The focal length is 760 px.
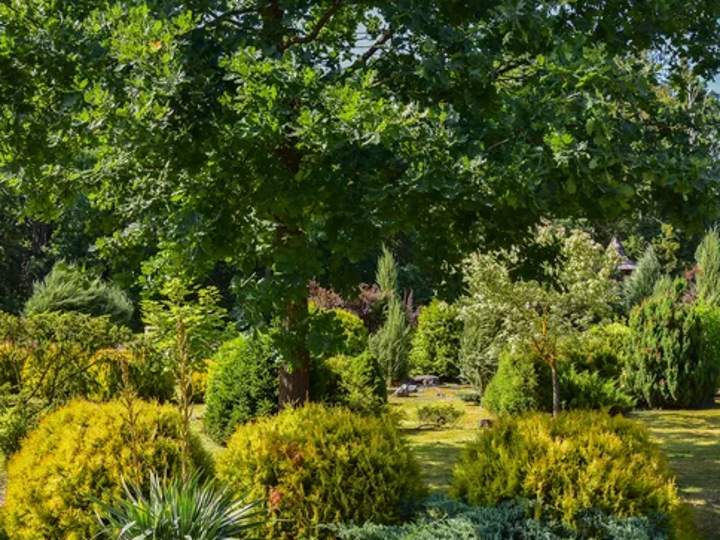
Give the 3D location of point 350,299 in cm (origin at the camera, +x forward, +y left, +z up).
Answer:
(613, 8, -24)

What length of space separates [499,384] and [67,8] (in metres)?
8.28

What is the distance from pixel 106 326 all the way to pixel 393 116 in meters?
5.32

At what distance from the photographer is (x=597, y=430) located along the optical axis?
4.74 metres

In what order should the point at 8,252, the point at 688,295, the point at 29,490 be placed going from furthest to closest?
1. the point at 8,252
2. the point at 688,295
3. the point at 29,490

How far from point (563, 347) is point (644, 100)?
6.82 meters

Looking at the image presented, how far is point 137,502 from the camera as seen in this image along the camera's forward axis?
433 centimetres

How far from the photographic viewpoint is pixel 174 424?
5281 millimetres

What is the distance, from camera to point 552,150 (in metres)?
4.12

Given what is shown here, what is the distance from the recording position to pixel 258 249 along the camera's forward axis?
19.2ft

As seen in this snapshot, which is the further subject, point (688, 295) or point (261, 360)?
point (688, 295)

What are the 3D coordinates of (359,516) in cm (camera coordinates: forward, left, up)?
(461, 1, -150)

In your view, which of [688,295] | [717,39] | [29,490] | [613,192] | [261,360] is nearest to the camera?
[613,192]

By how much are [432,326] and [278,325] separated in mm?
13018

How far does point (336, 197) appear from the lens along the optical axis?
453 centimetres

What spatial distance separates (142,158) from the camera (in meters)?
4.68

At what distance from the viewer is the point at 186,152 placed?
14.4 ft

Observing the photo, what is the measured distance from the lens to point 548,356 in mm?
10573

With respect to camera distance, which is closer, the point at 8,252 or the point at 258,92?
the point at 258,92

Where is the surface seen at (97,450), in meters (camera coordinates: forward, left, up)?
(4.98, 1.74, -1.19)

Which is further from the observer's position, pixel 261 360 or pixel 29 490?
pixel 261 360

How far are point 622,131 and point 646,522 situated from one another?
2253 mm

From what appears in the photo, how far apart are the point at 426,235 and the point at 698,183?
1.88 metres
